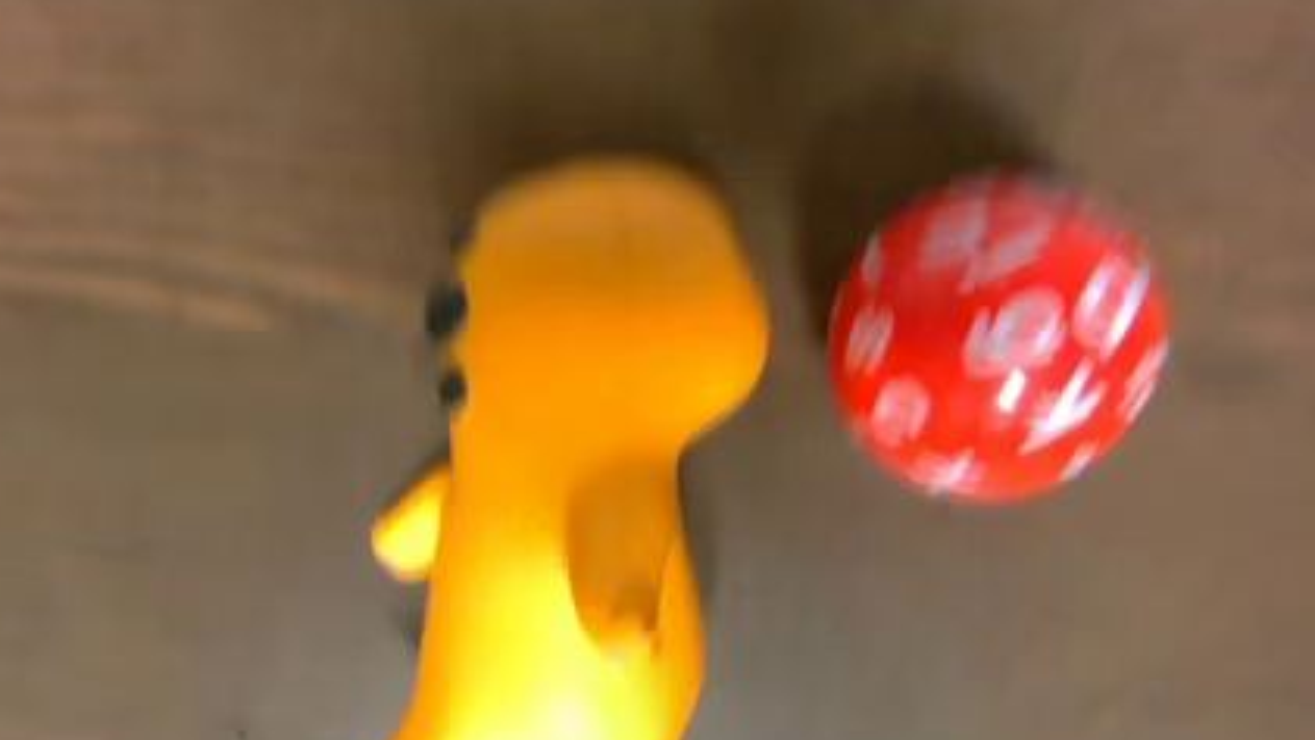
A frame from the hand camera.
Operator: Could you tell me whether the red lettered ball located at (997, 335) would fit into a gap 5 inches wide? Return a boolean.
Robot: True
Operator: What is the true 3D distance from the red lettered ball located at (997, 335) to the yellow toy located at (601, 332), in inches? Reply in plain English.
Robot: The distance is about 2.8 inches.
